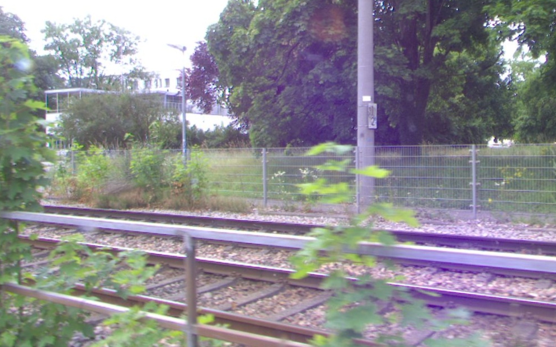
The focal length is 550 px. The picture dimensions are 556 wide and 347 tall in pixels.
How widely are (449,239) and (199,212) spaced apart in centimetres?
684

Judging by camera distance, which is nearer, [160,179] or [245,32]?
[160,179]

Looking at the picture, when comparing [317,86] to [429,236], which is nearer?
[429,236]

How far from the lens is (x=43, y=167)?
3718 millimetres

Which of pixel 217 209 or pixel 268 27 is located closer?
pixel 217 209

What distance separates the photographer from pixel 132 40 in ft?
267

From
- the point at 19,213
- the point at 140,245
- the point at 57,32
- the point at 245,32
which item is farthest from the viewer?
the point at 57,32

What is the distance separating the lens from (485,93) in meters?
45.1

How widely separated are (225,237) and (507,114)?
44.7m

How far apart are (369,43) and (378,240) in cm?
643

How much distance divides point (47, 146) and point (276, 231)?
6.49 meters

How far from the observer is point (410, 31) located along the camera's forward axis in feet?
62.1

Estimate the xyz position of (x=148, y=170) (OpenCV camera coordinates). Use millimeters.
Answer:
(-3121, -92, 14263)

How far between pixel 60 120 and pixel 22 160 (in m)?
0.33

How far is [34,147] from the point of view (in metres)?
3.98

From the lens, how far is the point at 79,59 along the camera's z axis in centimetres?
7759

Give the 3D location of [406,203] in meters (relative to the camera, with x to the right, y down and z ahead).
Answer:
(3.21, 0.73, 13.37)

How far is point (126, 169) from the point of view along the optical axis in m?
15.7

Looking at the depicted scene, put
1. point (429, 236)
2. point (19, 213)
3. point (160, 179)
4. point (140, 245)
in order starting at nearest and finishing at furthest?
point (19, 213) < point (429, 236) < point (140, 245) < point (160, 179)

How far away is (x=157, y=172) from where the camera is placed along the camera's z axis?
15.5 meters

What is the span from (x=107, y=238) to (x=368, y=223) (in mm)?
4635

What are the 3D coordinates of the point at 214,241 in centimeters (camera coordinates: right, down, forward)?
(-96, 103, 900)

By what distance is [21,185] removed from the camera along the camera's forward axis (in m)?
3.70
